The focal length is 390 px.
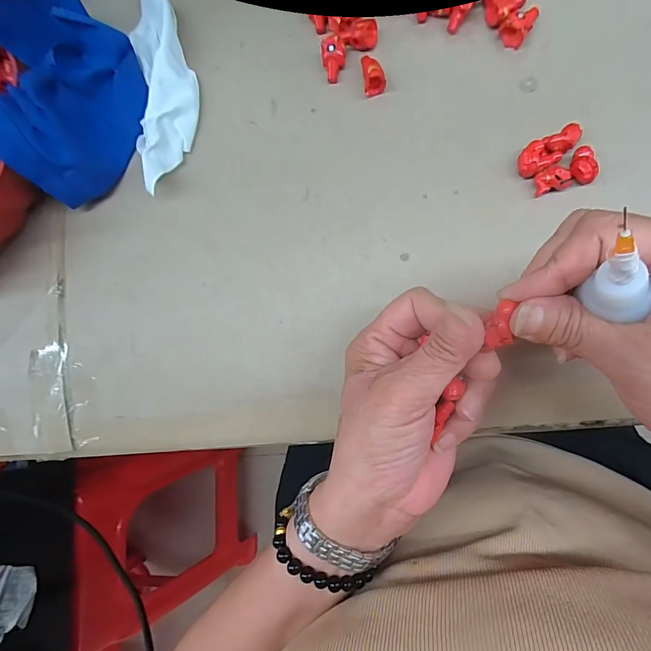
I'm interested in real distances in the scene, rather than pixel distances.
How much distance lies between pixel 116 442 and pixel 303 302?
0.174 metres

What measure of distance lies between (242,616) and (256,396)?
13.4 cm

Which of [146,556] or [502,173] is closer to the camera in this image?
[502,173]

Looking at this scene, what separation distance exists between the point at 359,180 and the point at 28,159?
0.708 ft

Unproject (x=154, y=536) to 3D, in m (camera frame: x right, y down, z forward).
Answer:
(-0.462, 0.581, 1.078)

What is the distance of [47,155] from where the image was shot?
0.278 m

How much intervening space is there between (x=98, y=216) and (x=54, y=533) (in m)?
0.482

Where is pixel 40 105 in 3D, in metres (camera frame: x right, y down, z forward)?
(-0.176, -0.137, 0.269)

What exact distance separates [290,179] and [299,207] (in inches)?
0.86

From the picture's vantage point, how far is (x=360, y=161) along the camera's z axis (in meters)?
0.267

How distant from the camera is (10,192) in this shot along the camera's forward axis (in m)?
0.301

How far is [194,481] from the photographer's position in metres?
1.196

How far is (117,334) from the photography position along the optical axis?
29.3 centimetres

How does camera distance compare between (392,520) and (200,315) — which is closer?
(392,520)

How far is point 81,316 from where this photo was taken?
11.98 inches

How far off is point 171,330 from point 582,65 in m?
0.321

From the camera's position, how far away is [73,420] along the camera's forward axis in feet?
0.991

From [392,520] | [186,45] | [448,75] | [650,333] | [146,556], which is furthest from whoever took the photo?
[146,556]

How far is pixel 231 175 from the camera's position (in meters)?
0.291

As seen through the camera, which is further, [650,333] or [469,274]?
[469,274]

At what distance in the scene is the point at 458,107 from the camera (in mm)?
257

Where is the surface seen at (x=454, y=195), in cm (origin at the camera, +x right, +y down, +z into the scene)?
(8.6, -8.4, 25.0)

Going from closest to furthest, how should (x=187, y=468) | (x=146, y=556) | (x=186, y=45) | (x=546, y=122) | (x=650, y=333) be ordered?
(x=650, y=333)
(x=546, y=122)
(x=186, y=45)
(x=187, y=468)
(x=146, y=556)
